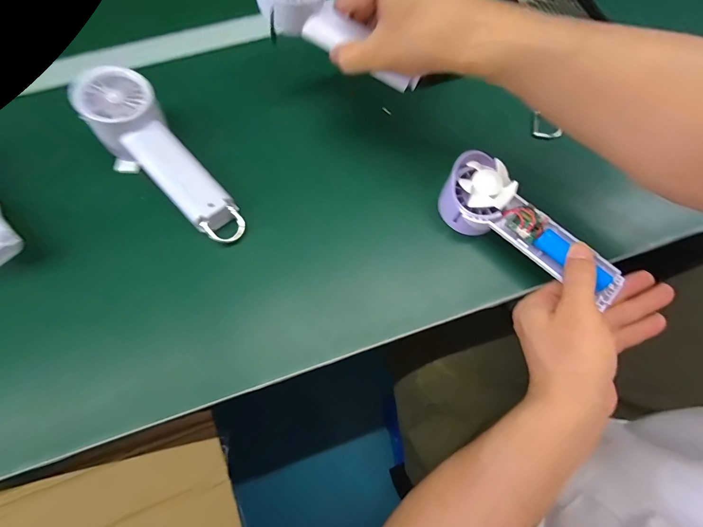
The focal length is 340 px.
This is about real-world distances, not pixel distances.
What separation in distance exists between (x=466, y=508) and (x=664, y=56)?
1.147 ft

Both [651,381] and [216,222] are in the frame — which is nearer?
[216,222]

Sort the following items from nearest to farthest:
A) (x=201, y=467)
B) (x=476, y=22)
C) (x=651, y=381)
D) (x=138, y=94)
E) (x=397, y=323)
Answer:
(x=476, y=22) < (x=138, y=94) < (x=201, y=467) < (x=651, y=381) < (x=397, y=323)

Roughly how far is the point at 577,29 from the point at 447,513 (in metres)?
0.371

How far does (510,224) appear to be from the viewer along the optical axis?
30.6cm

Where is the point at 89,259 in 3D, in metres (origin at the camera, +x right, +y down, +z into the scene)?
(-0.331, -0.005, 0.429)

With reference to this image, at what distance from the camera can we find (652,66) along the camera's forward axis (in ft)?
0.721

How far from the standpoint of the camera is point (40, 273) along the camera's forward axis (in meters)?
0.394

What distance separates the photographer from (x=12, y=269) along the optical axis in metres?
0.374

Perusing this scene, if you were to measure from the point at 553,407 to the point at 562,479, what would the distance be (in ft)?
0.173

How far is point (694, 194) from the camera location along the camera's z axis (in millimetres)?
252

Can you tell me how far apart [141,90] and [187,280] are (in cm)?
26.4

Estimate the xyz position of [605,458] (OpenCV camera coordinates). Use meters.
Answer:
(0.224, 0.172, 0.300)

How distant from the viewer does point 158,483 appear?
0.331m

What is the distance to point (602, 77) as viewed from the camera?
23.1 centimetres

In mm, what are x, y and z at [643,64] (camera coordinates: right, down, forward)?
(190, -130, 221)

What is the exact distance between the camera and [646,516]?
250 millimetres

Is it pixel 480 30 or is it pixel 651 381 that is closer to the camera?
pixel 480 30

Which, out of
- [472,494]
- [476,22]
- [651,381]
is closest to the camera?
[476,22]

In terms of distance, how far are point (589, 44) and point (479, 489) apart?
33.4 centimetres

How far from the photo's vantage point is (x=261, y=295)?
1.834 ft

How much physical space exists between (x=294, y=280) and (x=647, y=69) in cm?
48.8

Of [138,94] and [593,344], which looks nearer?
[593,344]
